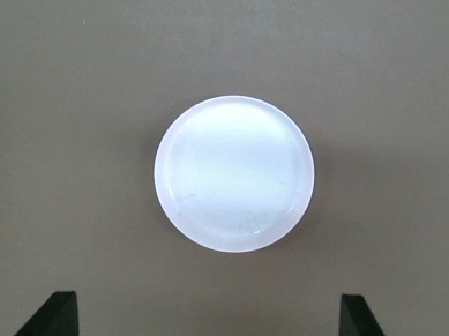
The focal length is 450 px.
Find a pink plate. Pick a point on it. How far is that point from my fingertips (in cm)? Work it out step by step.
Where the fingertips would meet: pixel (213, 305), depth ≈ 16.4 cm
Pink plate: pixel (233, 173), depth ≈ 53.4 cm
Forward = object depth - fingertip depth = 53.4 - 16.4 = 37.0 cm
Right of the fingertips ≈ 0.0 cm
Down from the fingertips ≈ -2.3 cm
Total distance = sqrt(forward^2 + right^2 + down^2) = sqrt(37.0^2 + 0.0^2 + (-2.3)^2) = 37.1 cm
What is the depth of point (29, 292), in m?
0.568
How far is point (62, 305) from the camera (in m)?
0.137
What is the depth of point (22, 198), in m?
0.551
